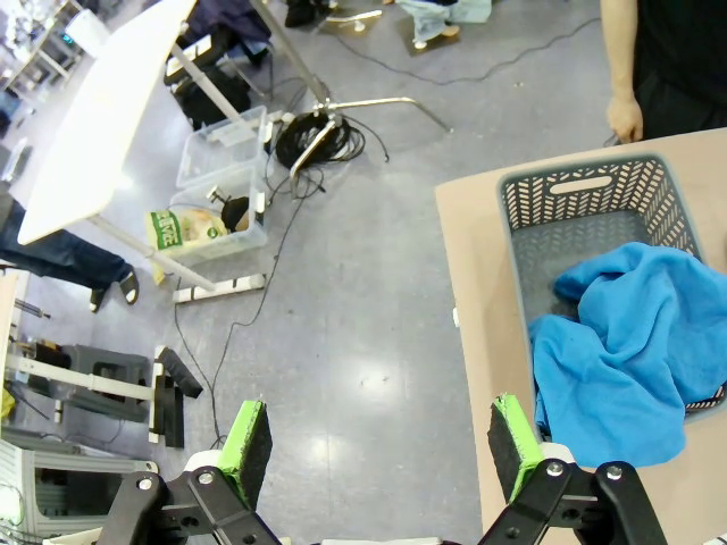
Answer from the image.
* **depth to point (215, 227):** 190 cm
* **farther item, point (309, 468) vs point (540, 195):** point (309, 468)
* **point (304, 26) → point (640, 85) length:** 236 cm
* **point (640, 85) depth estimate:** 63 cm
* **point (203, 142) distance from lens:** 214 cm
